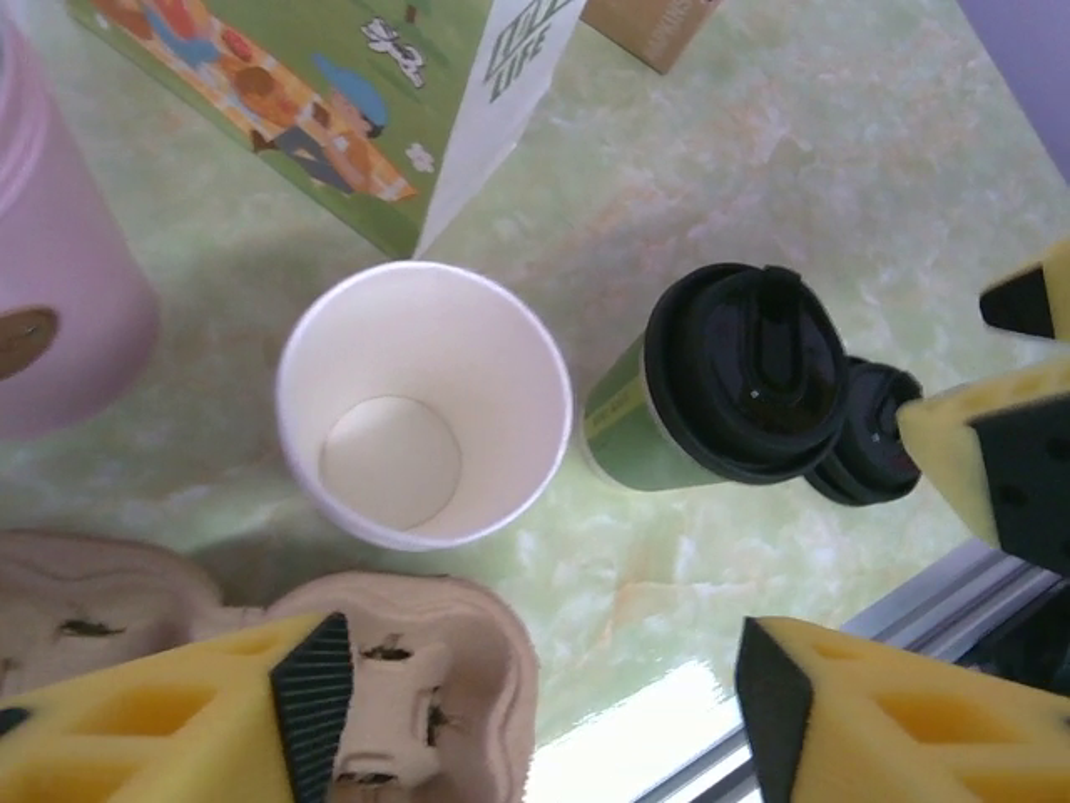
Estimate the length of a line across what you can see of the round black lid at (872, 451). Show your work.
Actual span ≈ 8.5 cm
Edge pixels: (852, 504), (903, 371)
Span in pixels = √((903 - 852)² + (504 - 371)²) = 142 px
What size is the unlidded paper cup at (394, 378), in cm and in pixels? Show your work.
Actual span ≈ 8.7 cm
Edge pixels: (317, 301), (524, 508)
Span in pixels = √((524 - 317)² + (508 - 301)²) = 293 px
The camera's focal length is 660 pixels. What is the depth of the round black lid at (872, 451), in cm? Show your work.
Depth = focal length · actual span / span in pixels = 660 · 8.5 / 142 = 39.5 cm
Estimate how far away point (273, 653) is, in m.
0.08
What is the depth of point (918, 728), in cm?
7.0
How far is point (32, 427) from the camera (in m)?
0.26
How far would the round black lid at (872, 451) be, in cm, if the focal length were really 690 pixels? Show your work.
Depth = focal length · actual span / span in pixels = 690 · 8.5 / 142 = 41.3 cm
